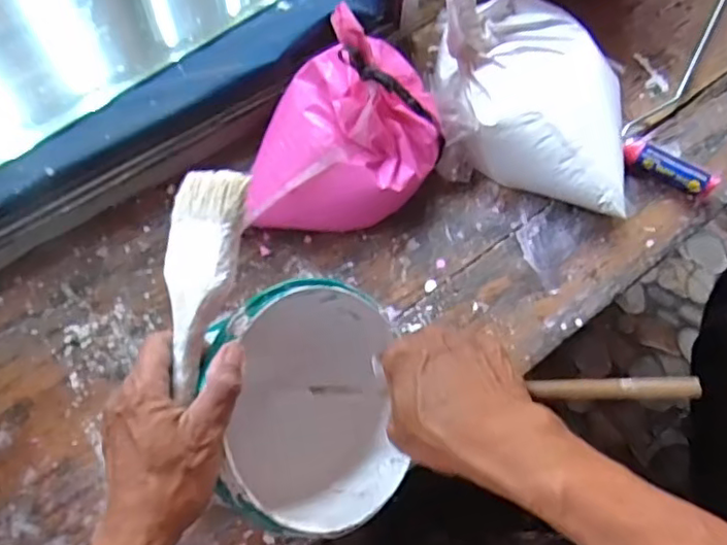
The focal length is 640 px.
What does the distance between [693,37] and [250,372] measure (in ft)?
2.274

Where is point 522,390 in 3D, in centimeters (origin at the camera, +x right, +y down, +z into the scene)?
(8.8, 6.6, 35.8)

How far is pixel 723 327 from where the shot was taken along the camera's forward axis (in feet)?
3.388

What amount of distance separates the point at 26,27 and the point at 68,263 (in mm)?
547

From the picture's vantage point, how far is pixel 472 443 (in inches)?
12.90

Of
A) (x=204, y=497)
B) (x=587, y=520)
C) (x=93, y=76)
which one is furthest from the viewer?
(x=93, y=76)

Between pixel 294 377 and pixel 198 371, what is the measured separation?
170 mm

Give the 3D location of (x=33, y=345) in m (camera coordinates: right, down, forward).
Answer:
(-0.322, 0.072, 0.625)

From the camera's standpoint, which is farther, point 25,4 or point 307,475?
point 25,4

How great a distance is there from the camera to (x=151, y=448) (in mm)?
352

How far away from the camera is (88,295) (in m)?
0.650

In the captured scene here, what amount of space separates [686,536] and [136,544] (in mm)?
266

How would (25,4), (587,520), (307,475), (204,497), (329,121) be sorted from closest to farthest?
(587,520)
(204,497)
(307,475)
(329,121)
(25,4)

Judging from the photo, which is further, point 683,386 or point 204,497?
point 204,497

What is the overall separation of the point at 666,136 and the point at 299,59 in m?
0.434

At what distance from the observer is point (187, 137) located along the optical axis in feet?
2.215

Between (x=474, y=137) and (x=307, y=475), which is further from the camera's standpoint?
(x=474, y=137)

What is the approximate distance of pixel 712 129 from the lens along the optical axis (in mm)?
765

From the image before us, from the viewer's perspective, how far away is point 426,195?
2.328 feet

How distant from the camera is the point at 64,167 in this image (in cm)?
63.5

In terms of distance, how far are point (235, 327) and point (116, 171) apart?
1.094 feet

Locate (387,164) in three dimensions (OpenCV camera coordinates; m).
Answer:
(0.024, -0.108, 0.644)

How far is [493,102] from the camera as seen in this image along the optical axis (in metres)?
0.680
